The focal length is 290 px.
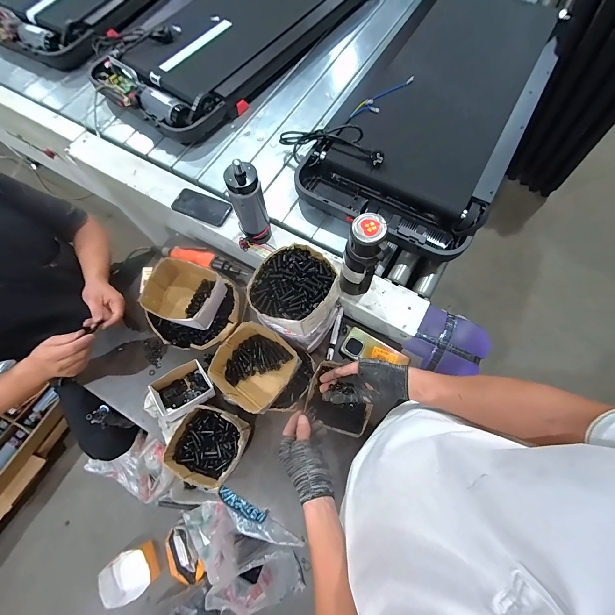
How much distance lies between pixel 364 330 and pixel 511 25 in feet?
3.740

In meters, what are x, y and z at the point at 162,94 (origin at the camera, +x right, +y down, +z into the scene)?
(-0.433, -0.639, 0.860)

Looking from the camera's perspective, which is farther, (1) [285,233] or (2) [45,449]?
(2) [45,449]

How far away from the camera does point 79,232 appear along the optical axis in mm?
826

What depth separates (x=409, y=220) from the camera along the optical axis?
0.765 metres

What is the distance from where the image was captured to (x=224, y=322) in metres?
0.720

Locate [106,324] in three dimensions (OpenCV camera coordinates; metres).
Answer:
(-0.490, 0.040, 0.701)

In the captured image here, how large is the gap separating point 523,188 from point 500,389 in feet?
5.630

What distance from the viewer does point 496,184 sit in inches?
28.29

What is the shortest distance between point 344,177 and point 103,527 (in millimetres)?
1679

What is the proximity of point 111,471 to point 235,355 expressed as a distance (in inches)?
40.62

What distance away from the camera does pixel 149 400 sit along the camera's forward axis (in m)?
0.699

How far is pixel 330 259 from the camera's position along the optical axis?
755 mm

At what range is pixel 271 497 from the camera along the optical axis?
25.31 inches

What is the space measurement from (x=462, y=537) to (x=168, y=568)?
4.489ft

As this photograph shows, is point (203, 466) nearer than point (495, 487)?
No

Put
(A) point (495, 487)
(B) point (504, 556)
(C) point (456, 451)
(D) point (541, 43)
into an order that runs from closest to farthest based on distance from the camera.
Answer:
1. (B) point (504, 556)
2. (A) point (495, 487)
3. (C) point (456, 451)
4. (D) point (541, 43)

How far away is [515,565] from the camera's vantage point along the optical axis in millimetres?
207

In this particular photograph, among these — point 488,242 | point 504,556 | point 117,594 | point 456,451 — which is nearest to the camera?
point 504,556

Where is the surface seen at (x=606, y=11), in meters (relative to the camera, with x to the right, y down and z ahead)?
(0.989, -0.976, 0.949)

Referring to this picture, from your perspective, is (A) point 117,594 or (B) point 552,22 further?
(A) point 117,594

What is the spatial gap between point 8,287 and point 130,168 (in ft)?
1.495

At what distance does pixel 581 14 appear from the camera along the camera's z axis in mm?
1002
